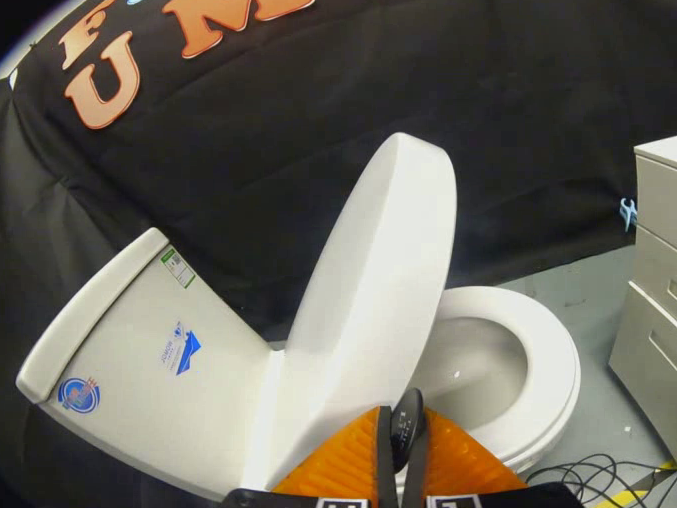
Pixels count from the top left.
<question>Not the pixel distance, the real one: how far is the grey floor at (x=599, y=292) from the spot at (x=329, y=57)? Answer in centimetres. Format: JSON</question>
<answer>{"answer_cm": 147.0}</answer>
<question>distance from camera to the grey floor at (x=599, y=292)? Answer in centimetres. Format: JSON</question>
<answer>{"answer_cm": 104.0}</answer>
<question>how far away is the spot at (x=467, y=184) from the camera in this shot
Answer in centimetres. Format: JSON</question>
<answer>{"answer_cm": 105.2}</answer>
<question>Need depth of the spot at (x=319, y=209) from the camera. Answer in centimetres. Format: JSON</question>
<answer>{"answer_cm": 111.2}</answer>
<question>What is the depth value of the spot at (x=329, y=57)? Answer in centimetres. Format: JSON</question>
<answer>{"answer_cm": 79.3}</answer>
